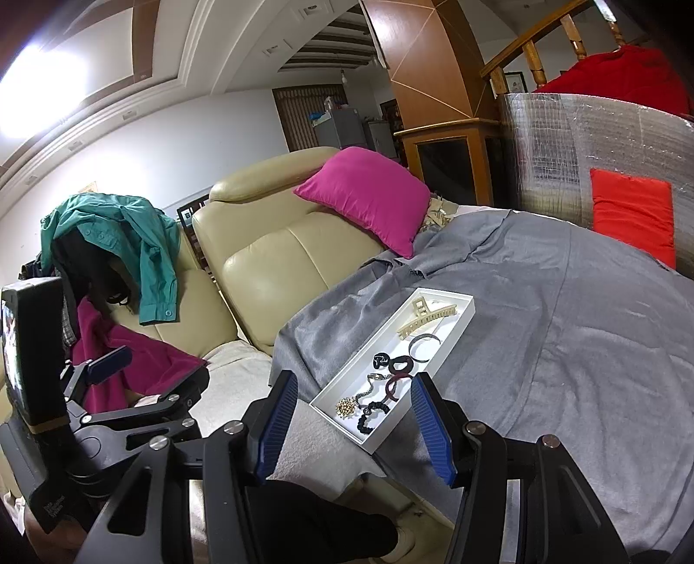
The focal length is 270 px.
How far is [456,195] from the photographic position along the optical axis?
1.09 metres

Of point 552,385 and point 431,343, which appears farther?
point 431,343

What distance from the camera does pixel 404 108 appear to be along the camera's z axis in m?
1.00

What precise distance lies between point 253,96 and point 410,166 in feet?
13.06

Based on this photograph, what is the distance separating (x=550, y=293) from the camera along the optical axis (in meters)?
0.50

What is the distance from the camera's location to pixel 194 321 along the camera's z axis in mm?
684

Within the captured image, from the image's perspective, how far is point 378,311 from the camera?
2.036 ft

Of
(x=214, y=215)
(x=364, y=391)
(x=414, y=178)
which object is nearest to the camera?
(x=364, y=391)

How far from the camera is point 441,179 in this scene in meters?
1.10

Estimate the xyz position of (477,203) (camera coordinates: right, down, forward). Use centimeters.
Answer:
(55.8, -45.4, 102.3)

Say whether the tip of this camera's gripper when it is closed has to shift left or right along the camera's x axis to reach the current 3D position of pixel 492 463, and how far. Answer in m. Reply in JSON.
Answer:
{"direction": "right", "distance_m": 0.035}

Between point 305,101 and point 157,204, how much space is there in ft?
10.25

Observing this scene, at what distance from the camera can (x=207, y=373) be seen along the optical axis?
174 mm

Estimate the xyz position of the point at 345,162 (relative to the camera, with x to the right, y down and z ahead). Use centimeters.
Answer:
(-1.8, -45.4, 75.9)

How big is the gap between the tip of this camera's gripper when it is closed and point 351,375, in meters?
0.36

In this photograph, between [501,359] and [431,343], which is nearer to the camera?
[501,359]

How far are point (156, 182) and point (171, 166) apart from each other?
32.6 centimetres

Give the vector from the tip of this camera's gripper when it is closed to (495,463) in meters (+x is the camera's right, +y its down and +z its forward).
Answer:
(0.036, 0.004, -0.076)

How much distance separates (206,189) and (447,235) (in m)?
3.86

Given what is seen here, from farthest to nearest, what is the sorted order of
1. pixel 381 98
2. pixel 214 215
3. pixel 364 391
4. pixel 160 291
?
pixel 381 98
pixel 214 215
pixel 160 291
pixel 364 391

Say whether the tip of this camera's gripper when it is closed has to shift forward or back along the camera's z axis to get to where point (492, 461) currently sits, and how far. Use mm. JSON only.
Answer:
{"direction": "back", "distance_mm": 75}

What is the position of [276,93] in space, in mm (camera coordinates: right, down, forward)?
(-1297, -3695, 3414)

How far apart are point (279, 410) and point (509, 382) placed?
15.13 inches

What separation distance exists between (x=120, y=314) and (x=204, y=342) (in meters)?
0.28

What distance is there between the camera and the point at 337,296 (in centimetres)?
71.9

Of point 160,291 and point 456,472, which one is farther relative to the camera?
point 160,291

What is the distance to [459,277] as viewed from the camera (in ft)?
2.17
